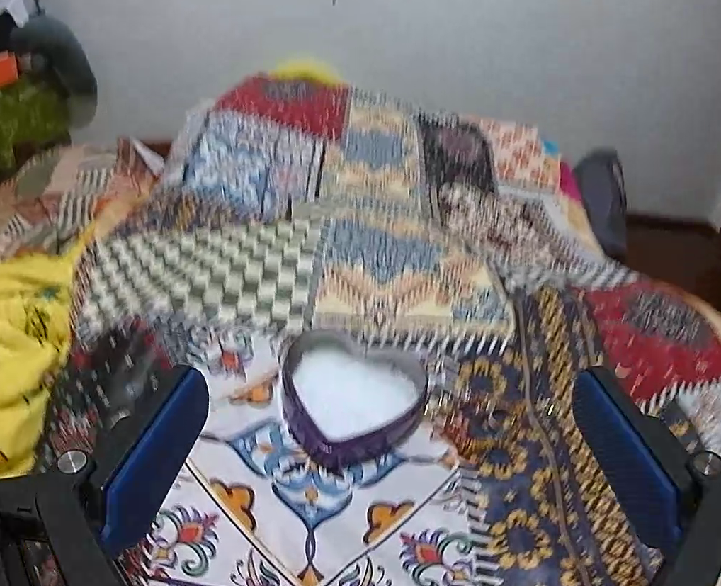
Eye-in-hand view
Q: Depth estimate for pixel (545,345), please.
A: 34.4 centimetres
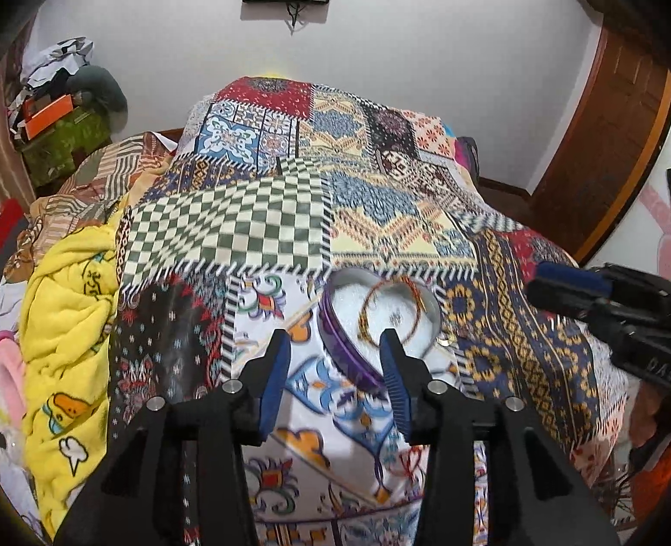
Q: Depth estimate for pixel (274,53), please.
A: 92.6 centimetres
